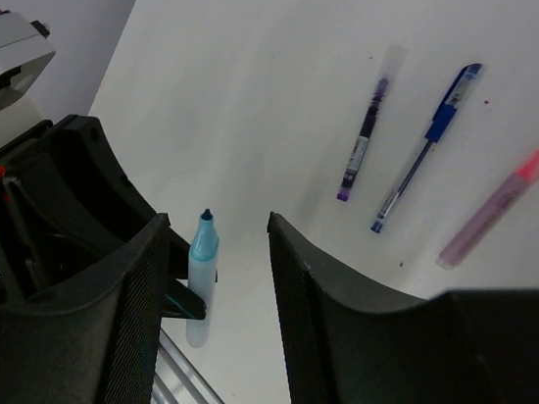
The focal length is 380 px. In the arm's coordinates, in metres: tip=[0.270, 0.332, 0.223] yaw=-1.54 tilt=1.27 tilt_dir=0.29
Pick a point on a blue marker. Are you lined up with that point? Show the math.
Blue marker: pixel (444, 115)
Where the gripper would land if lowered straight down: (387, 257)
Gap right in the image ≈ 0.059 m
Gap up in the image ≈ 0.102 m
Image right, in the arm's axes = (cos(yaw), sin(yaw)) = (cos(-1.54), sin(-1.54)) = (0.031, -1.000)
Image up, in the arm's axes = (-sin(yaw), cos(yaw)) = (1.000, 0.031)
Move = gap right × image right + gap up × image up = 0.059 × (0.031, -1.000) + 0.102 × (1.000, 0.031) = (0.104, -0.056) m
New position = tip + move = (0.270, 0.332) + (0.104, -0.056) = (0.374, 0.276) m
Length of the move = √(0.104² + (-0.056)²) = 0.118 m
Lined up (within 0.02 m)? 0.118 ≥ 0.02, so no
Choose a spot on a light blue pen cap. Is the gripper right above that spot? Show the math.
Light blue pen cap: pixel (204, 246)
Where the gripper would land if lowered straight down: (387, 257)
Gap right in the image ≈ -0.038 m
Gap up in the image ≈ -0.004 m
Image right, in the arm's axes = (cos(yaw), sin(yaw)) = (cos(-1.54), sin(-1.54)) = (0.031, -1.000)
Image up, in the arm's axes = (-sin(yaw), cos(yaw)) = (1.000, 0.031)
Move = gap right × image right + gap up × image up = -0.038 × (0.031, -1.000) + (-0.004) × (1.000, 0.031) = (-0.005, 0.038) m
New position = tip + move = (0.270, 0.332) + (-0.005, 0.038) = (0.265, 0.370) m
Length of the move = √((-0.005)² + 0.038²) = 0.038 m
Lined up (within 0.02 m)? 0.038 ≥ 0.02, so no
